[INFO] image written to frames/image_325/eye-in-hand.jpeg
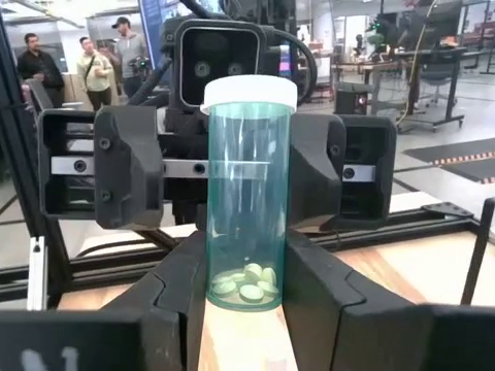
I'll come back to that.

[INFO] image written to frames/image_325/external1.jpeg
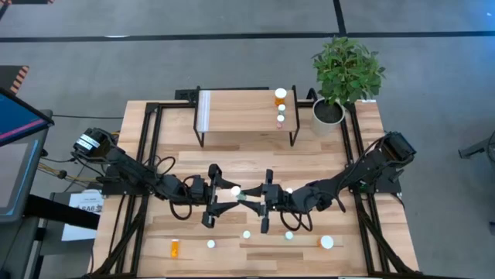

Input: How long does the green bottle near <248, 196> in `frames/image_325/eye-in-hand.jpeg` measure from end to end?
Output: 6.3 cm
